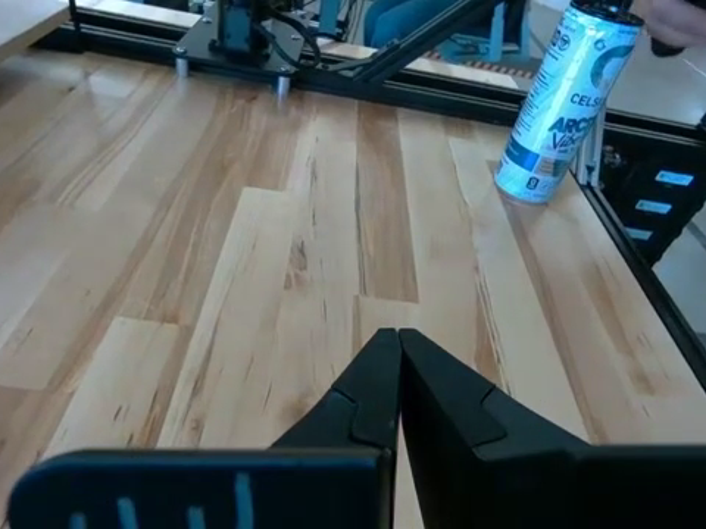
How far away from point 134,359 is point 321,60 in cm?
42.0

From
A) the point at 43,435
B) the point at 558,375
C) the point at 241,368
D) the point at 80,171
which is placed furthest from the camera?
the point at 80,171

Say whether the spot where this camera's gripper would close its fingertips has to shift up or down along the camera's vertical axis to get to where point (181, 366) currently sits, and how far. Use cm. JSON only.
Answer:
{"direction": "down", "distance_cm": 3.3}

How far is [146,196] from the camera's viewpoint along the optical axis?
344 mm

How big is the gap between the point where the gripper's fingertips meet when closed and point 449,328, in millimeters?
198

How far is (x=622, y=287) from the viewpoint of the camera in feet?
1.192

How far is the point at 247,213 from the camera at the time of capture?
1.149ft

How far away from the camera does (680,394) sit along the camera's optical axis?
0.954ft

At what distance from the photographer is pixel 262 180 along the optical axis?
1.263ft

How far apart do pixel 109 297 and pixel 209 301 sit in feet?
0.181

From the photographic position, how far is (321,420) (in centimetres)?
6.4

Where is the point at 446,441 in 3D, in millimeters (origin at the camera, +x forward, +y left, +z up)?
(68, -13, -26)

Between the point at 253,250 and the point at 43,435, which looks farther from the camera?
the point at 253,250

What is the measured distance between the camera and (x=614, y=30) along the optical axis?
0.329 m

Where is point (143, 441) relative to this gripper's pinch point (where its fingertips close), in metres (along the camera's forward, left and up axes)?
(0.105, 0.106, -0.060)

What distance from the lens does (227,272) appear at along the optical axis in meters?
0.302

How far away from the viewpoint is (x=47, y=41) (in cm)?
48.8

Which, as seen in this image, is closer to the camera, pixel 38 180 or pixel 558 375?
pixel 558 375

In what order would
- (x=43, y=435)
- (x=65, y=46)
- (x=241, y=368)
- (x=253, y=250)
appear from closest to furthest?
(x=43, y=435) → (x=241, y=368) → (x=253, y=250) → (x=65, y=46)

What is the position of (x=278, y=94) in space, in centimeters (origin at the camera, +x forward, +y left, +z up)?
(50.9, 7.9, 18.1)

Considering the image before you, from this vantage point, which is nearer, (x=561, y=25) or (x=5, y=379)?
(x=5, y=379)

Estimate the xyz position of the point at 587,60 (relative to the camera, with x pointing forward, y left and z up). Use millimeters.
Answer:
(346, -171, 149)

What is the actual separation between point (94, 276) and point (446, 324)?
0.215 metres

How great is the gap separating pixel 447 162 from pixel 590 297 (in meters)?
0.189

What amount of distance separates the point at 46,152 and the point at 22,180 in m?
0.040

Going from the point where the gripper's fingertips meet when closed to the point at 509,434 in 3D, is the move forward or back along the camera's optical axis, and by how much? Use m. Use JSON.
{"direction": "back", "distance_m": 0.050}

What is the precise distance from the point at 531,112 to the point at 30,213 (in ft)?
1.242
